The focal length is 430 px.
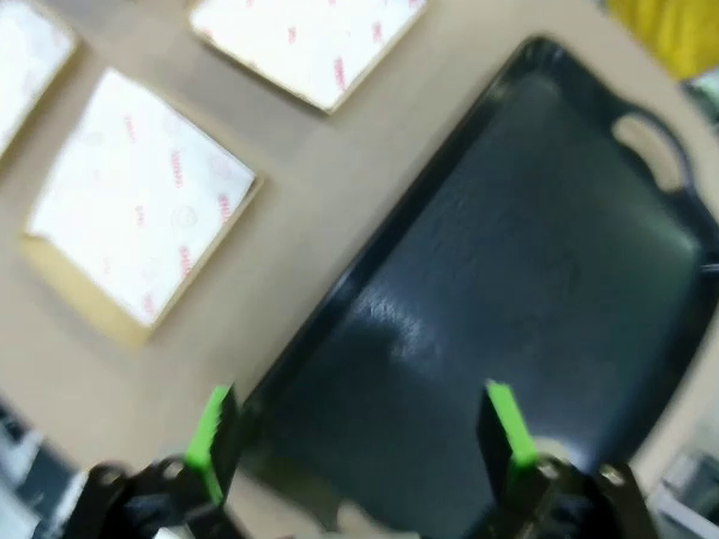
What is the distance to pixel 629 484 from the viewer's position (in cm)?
7.8

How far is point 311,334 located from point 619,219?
0.256m

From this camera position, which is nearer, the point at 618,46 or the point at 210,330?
the point at 210,330

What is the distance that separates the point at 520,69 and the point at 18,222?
40.5cm

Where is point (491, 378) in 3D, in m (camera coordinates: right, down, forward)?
(0.095, 0.078, 0.295)

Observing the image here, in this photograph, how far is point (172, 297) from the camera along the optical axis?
27.8 centimetres

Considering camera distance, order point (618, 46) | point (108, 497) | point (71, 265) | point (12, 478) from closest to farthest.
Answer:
point (108, 497)
point (71, 265)
point (618, 46)
point (12, 478)

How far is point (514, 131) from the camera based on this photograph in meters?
0.297

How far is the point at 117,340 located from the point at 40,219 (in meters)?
0.107

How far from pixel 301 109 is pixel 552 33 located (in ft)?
0.736

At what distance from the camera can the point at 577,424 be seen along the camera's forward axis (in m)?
0.304

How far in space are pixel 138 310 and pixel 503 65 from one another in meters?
0.308

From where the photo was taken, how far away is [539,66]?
0.294 metres

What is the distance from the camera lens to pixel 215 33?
27.8cm

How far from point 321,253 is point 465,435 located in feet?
0.544

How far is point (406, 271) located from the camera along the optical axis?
0.288 m

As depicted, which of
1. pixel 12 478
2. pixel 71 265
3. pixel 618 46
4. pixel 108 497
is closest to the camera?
pixel 108 497

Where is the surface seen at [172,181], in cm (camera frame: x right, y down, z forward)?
(-12.8, -6.1, 27.6)

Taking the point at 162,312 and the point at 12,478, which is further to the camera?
the point at 12,478

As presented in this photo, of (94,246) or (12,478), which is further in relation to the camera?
(12,478)

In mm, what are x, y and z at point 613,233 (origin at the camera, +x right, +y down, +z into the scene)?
(203, -29, 305)

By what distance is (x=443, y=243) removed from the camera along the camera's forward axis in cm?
29.1

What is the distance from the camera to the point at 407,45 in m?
0.293
